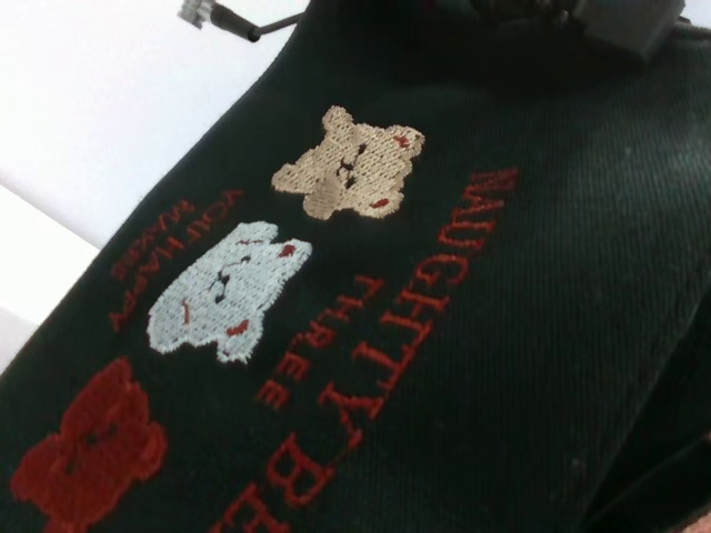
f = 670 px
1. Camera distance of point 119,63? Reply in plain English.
0.717 m from the camera.
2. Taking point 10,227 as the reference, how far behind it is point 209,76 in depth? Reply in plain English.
Approximately 0.112 m.
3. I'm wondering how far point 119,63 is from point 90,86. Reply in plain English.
They're about 0.038 m apart.
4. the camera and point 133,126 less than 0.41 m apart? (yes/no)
no
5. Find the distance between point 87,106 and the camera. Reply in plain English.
0.722 m.
